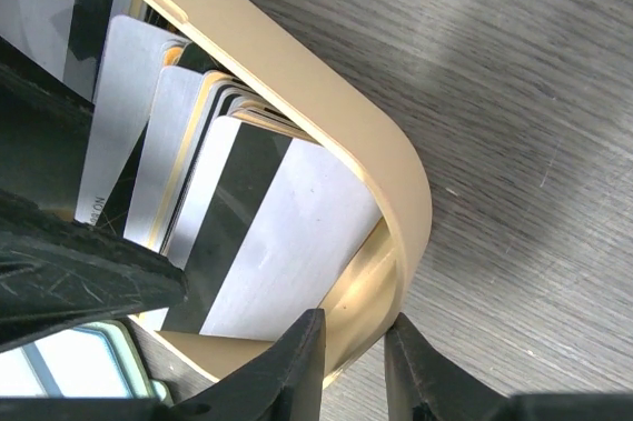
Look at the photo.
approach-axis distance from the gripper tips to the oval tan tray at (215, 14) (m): 0.034
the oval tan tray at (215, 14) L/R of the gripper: left
